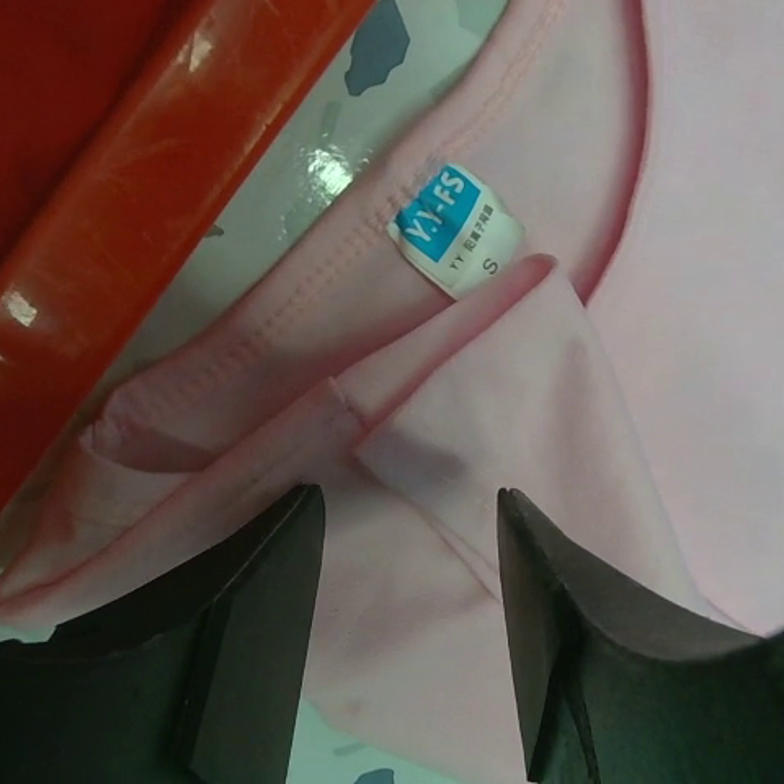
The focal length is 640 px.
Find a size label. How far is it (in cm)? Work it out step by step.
Location: (456, 232)
Endpoints: (419, 195), (497, 272)
Apparent size = sqrt((497 - 419)**2 + (272 - 195)**2) = 110 px
Real size ~ 2.6 cm
Distance = focal length * real size / apparent size = 640 * 2.6 / 110 = 15.1 cm
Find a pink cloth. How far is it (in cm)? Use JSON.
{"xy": [724, 409], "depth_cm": 20.6}
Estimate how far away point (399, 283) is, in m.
0.156
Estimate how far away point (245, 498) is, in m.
0.145
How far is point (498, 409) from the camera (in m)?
0.161
